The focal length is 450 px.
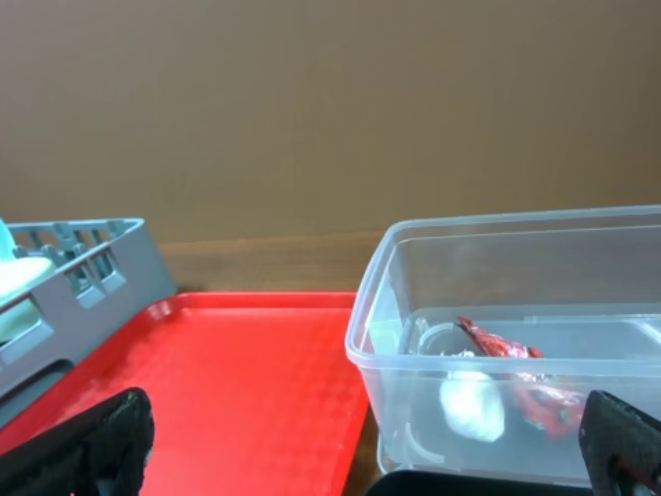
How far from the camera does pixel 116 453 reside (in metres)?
0.09

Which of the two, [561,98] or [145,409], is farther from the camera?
[561,98]

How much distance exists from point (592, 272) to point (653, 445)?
337 millimetres

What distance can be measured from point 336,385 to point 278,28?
1.455 feet

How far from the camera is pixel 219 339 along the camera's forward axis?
46.6cm

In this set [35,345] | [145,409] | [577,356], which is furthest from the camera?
[35,345]

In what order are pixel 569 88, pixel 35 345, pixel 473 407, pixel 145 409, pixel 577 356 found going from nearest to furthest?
pixel 145 409 < pixel 473 407 < pixel 577 356 < pixel 35 345 < pixel 569 88

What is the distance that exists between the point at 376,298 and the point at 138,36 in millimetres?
548

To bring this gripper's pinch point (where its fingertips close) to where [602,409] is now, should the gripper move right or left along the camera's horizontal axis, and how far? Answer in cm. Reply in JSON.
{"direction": "right", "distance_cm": 4.6}

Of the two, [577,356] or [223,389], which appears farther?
[223,389]

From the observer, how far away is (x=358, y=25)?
538 millimetres

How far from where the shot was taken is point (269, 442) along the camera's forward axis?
0.33 meters

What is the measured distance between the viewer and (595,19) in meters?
0.46

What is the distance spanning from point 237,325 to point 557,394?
1.115ft

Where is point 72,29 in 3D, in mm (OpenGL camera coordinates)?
(-363, 308, -655)

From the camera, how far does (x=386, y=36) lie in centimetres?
53.4

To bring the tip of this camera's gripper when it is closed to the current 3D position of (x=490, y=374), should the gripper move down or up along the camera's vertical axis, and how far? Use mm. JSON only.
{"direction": "down", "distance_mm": 28}

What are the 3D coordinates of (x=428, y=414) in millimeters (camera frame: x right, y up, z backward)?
(58, -97, -257)

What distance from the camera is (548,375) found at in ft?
0.68

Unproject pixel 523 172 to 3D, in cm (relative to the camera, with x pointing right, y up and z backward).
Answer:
(24.9, 9.7, -55.5)

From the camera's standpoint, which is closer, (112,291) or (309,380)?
(309,380)

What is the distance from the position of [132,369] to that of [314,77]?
0.40m

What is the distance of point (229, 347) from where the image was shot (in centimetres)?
44.9

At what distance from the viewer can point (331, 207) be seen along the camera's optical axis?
0.66 m

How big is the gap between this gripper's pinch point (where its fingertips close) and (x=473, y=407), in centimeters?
17.2

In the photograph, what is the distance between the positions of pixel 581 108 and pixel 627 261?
0.24 meters

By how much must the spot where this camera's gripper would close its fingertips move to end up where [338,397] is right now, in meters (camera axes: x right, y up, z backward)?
(-0.001, -0.084, -0.260)
